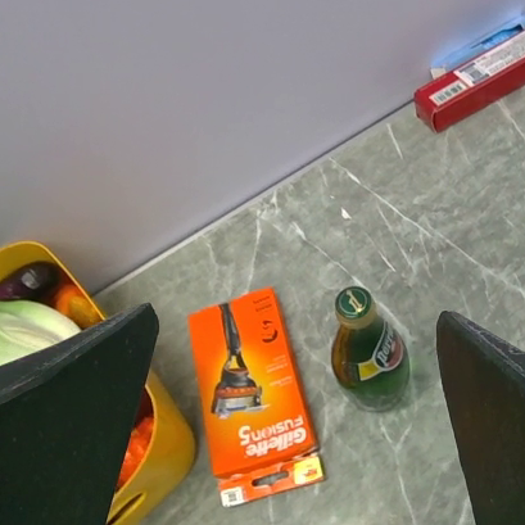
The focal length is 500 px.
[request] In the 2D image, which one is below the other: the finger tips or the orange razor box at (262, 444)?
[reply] The orange razor box at (262, 444) appears below the finger tips in the 2D image.
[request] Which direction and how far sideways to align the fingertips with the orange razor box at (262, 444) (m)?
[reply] 0.044 m to the left to line up with the orange razor box.
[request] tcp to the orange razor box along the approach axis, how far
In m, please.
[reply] About 0.086 m.
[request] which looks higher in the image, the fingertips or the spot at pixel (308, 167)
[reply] The spot at pixel (308, 167) is higher in the image.
